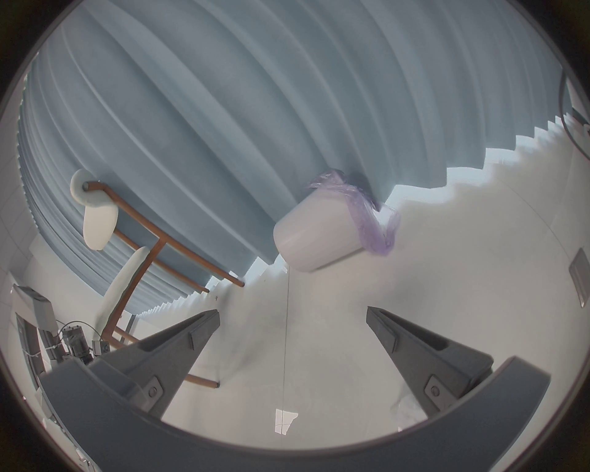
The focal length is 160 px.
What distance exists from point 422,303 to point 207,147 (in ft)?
2.291

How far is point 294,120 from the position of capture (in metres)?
0.348

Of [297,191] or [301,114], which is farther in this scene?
[297,191]

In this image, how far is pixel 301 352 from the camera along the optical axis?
36.2 centimetres

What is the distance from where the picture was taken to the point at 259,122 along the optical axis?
0.340 meters

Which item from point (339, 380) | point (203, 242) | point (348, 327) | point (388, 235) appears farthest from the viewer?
point (203, 242)

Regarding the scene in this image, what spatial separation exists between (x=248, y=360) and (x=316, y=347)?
0.837ft

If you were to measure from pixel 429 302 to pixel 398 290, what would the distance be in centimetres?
7.9

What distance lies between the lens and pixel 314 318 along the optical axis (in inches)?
16.14

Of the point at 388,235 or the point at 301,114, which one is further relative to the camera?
the point at 388,235

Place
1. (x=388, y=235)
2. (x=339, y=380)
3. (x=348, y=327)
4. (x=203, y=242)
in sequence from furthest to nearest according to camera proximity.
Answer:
(x=203, y=242) → (x=388, y=235) → (x=348, y=327) → (x=339, y=380)

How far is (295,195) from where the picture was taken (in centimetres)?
47.1

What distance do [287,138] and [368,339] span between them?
1.719ft

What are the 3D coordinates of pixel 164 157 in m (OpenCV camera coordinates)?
(-0.373, -0.227, 0.348)

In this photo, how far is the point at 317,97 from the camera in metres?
0.272

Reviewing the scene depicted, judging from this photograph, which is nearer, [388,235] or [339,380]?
[339,380]

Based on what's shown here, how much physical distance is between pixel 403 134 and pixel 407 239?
28.8 cm

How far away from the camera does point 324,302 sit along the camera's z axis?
42.6cm

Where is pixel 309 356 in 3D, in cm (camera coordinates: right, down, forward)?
(3.7, 30.3, 34.3)

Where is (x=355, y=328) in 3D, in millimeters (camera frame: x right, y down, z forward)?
(143, 218, 330)

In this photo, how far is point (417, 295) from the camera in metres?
0.289

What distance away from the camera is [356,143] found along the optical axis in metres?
0.352

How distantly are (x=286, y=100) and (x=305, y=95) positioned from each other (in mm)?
58
